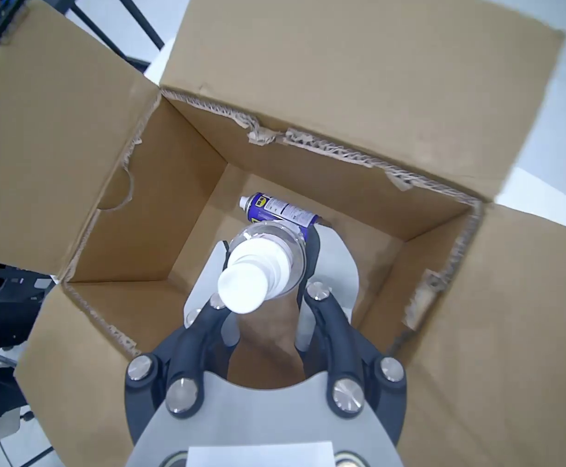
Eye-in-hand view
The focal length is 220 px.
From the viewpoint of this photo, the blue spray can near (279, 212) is 0.285m away.
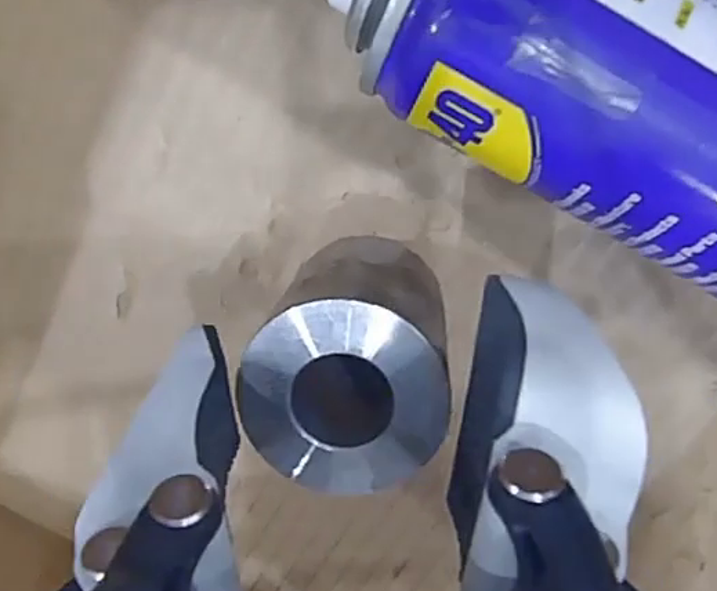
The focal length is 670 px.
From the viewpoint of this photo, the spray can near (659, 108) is 0.106m away.
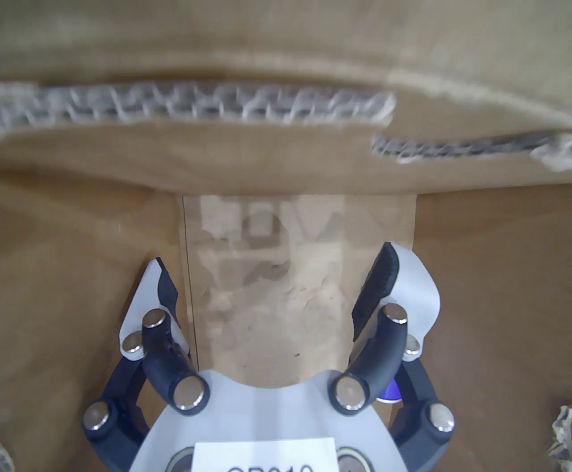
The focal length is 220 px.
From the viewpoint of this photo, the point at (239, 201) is 0.187m away.
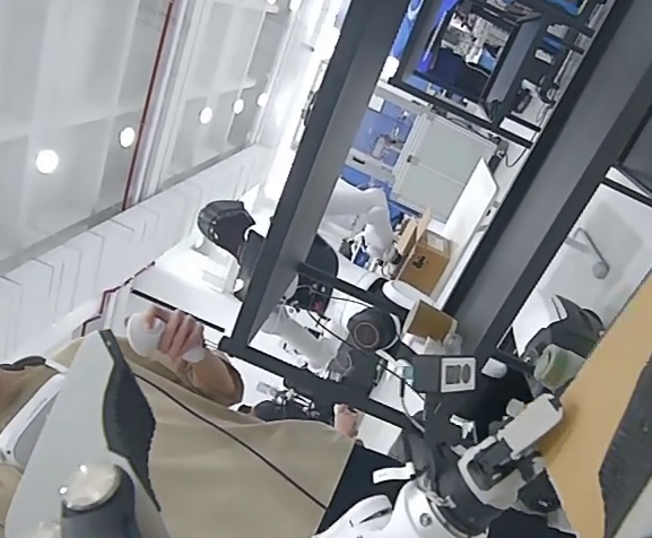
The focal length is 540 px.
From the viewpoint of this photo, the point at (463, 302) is 0.920m away.
